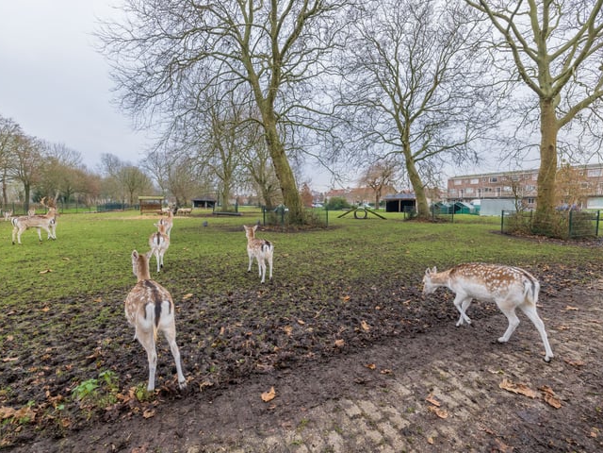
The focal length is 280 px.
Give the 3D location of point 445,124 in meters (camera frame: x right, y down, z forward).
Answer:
(11.45, -8.13, 22.00)

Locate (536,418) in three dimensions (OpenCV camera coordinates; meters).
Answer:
(2.20, 1.79, 2.55)

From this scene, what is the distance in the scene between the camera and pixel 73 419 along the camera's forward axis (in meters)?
2.63

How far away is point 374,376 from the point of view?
3253 mm

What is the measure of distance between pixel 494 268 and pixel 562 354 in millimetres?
1323

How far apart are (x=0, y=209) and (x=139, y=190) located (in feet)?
92.6

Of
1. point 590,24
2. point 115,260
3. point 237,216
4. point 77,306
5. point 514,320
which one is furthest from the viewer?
point 237,216

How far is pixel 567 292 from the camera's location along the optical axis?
6112 millimetres

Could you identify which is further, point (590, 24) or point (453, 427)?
point (590, 24)

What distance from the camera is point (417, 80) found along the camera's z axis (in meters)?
23.3

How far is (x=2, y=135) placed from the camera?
34391mm

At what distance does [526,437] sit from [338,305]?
3278 millimetres

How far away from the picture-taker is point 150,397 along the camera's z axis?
292 centimetres

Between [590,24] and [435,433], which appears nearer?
[435,433]

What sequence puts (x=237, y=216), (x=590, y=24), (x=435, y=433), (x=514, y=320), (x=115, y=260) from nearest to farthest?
(x=435, y=433), (x=514, y=320), (x=115, y=260), (x=590, y=24), (x=237, y=216)

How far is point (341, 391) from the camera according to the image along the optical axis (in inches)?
118

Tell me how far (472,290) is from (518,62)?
15871 millimetres

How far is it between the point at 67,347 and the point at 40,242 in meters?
13.0

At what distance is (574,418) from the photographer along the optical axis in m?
2.55

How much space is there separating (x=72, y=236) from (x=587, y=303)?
20.7 meters

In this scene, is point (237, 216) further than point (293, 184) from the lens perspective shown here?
Yes

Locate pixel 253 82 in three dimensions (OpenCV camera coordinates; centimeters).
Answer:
(-267, -814, 1610)

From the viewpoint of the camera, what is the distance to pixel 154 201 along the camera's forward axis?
2195 inches
